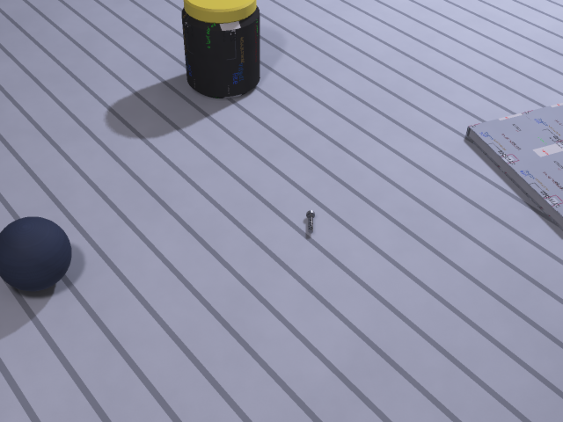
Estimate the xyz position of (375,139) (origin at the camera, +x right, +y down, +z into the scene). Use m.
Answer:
(0.093, -0.071, 0.712)

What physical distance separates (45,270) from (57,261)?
1.1cm

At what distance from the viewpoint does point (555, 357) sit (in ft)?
1.696

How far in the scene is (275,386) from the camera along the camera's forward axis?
1.625 ft

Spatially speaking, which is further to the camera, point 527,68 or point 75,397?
point 527,68

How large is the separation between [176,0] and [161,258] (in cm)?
46.8

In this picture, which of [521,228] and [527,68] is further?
[527,68]

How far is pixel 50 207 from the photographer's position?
629 millimetres

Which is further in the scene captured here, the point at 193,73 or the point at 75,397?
the point at 193,73

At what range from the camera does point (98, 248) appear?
1.945ft

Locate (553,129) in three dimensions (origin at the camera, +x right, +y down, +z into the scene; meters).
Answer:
(0.267, -0.080, 0.707)

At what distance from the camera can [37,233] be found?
527 mm

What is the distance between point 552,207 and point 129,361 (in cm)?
37.6

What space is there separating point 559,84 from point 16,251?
592mm

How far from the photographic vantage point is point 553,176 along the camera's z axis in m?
0.652

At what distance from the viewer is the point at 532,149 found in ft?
2.236

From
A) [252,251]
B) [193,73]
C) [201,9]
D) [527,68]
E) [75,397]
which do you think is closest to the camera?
[75,397]

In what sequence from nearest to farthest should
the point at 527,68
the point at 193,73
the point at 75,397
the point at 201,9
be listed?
the point at 75,397 → the point at 201,9 → the point at 193,73 → the point at 527,68

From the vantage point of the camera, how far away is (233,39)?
0.712 metres

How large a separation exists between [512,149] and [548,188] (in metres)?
0.060

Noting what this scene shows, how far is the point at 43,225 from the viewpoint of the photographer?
1.752 feet

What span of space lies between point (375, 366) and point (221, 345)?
11.1cm

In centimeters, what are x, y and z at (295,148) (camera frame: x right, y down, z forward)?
(1.3, -6.1, 69.9)
